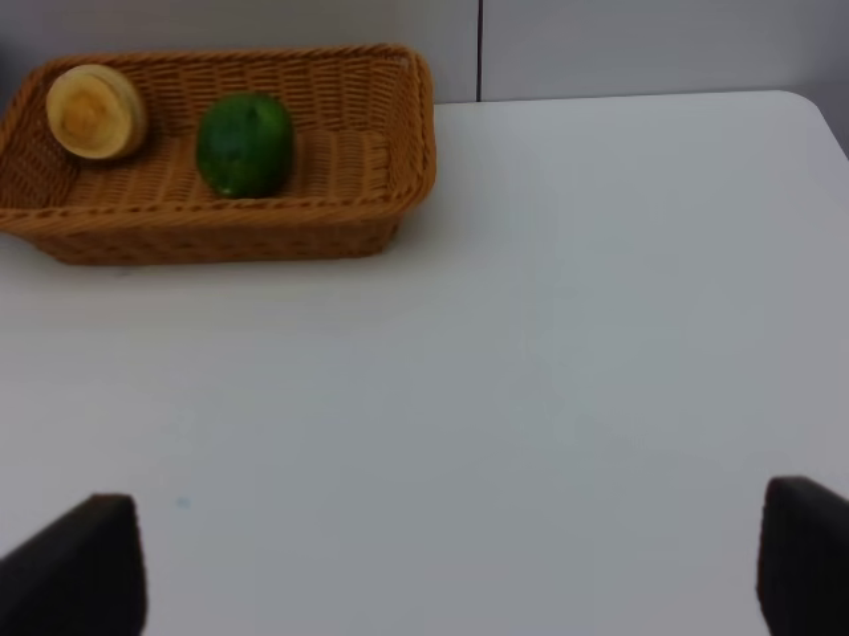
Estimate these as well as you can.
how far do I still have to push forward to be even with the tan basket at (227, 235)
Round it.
The forward distance from the fingertips along the gripper's axis to the tan basket at (227, 235) is 16 inches.
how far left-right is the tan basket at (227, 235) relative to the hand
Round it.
Measured sideways from the fingers, the position of the tan basket at (227, 235) is 5 inches left.
